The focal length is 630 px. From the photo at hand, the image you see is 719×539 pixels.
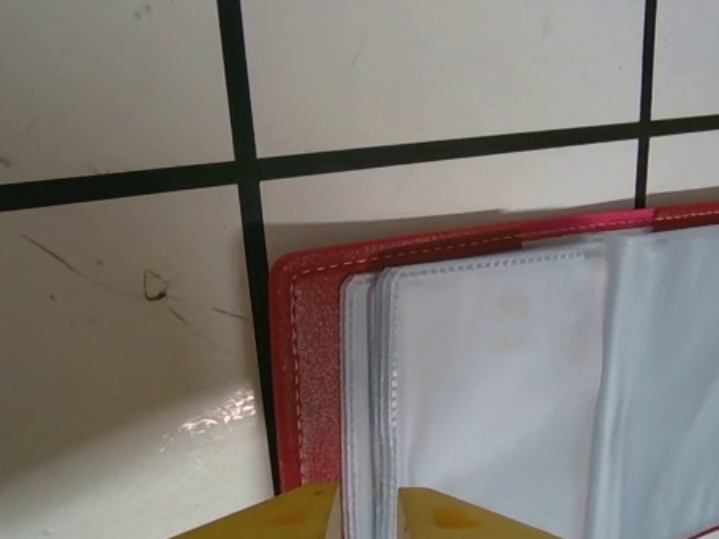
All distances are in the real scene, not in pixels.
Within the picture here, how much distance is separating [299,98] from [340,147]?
1.2 centimetres

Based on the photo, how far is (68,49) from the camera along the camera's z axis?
0.306 ft

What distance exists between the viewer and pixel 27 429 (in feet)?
0.330

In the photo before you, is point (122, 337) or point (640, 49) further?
point (640, 49)

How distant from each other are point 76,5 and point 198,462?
0.259ft

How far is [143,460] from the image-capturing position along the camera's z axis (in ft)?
0.362

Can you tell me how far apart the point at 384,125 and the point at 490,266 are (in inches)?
1.37

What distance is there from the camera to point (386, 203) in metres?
0.123

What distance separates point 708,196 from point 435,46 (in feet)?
0.313

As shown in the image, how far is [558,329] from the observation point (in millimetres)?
138

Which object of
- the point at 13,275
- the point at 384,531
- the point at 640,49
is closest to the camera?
the point at 13,275

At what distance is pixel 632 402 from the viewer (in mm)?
157

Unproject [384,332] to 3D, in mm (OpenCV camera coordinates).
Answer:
(5, 12, 117)

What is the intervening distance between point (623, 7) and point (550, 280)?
0.211 feet

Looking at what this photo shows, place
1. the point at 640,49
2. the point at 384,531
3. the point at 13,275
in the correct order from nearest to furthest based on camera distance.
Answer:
the point at 13,275, the point at 384,531, the point at 640,49

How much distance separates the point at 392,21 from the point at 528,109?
37 millimetres

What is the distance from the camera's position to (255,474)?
0.121 m

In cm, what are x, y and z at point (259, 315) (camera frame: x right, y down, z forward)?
(-1.8, 0.9, 11.6)

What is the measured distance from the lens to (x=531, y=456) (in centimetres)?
14.1

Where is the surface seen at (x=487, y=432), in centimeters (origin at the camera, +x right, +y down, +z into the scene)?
(2.8, 3.5, 13.3)

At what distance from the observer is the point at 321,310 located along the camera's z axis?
0.114 metres

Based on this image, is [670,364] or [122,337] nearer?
[122,337]

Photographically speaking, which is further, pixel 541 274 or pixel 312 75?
pixel 541 274
